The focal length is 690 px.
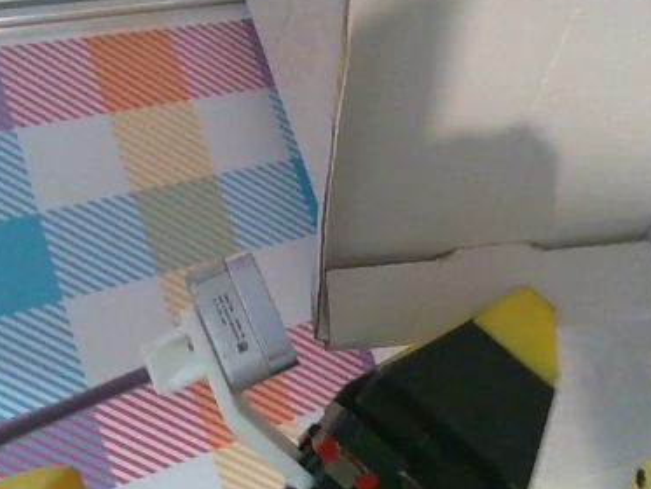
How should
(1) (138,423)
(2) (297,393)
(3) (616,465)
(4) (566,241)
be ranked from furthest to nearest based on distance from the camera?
(2) (297,393) → (1) (138,423) → (3) (616,465) → (4) (566,241)

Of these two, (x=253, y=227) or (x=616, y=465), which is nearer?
(x=616, y=465)

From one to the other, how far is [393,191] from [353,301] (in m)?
0.04

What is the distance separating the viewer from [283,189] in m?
0.74

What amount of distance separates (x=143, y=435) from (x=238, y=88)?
373 millimetres

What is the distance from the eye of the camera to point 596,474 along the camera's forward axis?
41.2 centimetres

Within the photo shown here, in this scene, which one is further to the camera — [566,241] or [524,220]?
[566,241]

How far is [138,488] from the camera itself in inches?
24.13

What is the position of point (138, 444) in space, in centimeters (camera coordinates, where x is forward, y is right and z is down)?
(62.3, -16.8, 18.0)

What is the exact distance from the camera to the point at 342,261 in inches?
9.33

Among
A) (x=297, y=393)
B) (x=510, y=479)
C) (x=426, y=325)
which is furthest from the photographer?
(x=297, y=393)

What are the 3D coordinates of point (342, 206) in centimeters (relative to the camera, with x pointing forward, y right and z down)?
(21.8, 0.6, -1.2)

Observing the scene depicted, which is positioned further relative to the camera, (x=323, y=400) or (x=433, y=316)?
(x=323, y=400)

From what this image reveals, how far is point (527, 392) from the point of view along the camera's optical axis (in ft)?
0.72

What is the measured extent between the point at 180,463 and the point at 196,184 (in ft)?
0.90

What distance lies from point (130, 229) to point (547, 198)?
1.646ft

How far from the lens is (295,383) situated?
2.244ft

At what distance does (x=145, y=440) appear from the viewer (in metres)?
0.63

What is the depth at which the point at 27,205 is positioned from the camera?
2.120 ft

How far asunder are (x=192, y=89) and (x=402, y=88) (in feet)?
1.90

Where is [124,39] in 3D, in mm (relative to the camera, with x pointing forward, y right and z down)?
(723, -210, -215)

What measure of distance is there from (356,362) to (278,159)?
23.2 centimetres

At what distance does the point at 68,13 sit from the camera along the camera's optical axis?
69.2 centimetres
